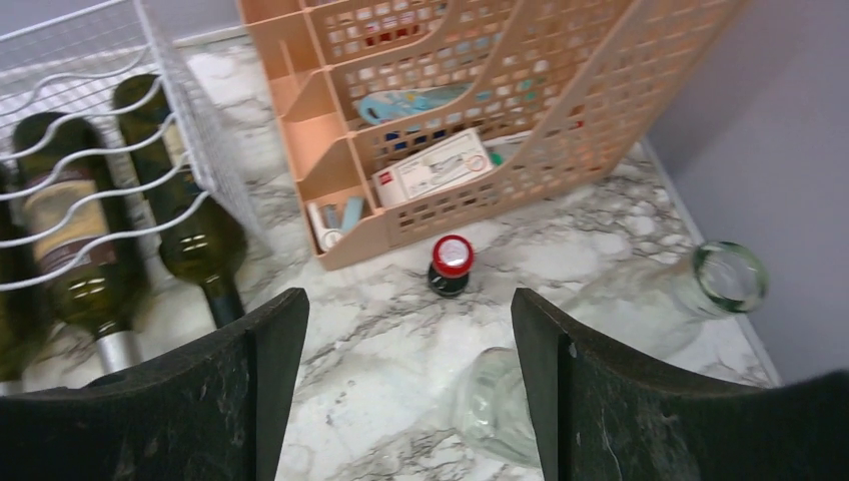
Query: Is it accurate to tell a viewer of this photo that the red cap @ (452,250) sits on the left side of the dark Primitivo bottle @ (25,318)?
Result: No
Query: Suppose the red cap @ (452,250) and the dark Primitivo bottle @ (25,318) trade spots. Would the red cap @ (452,250) then be the one farther left in the image?
Result: Yes
